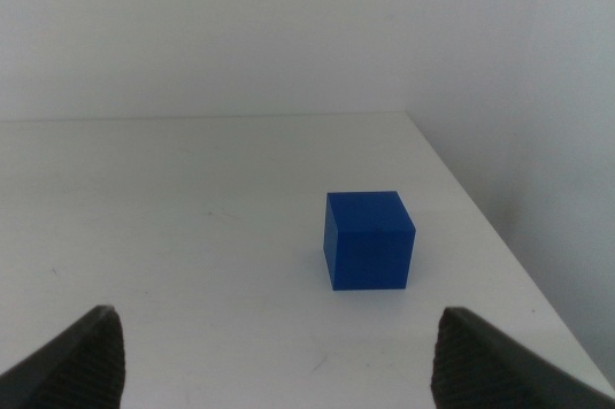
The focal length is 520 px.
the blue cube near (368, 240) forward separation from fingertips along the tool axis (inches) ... 8.3
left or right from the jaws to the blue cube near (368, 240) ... right
